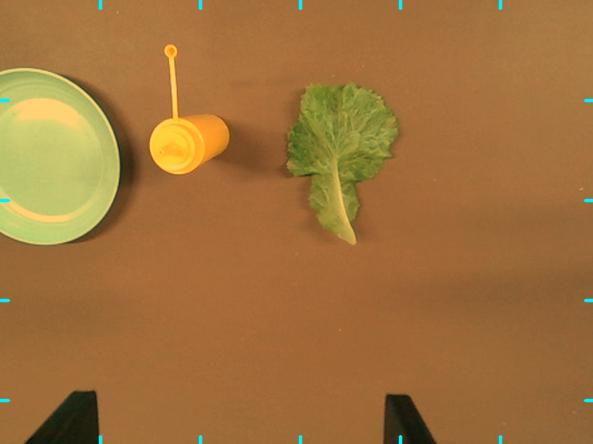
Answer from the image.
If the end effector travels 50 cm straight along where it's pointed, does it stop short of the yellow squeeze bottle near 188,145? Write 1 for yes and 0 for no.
0
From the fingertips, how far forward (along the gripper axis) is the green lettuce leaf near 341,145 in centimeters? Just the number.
37
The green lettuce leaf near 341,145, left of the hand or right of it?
right
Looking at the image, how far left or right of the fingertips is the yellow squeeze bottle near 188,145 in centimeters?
6 to the left
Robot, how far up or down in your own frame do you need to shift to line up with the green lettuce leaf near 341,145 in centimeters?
11 up
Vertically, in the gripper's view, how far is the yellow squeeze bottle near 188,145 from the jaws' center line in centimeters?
10 up
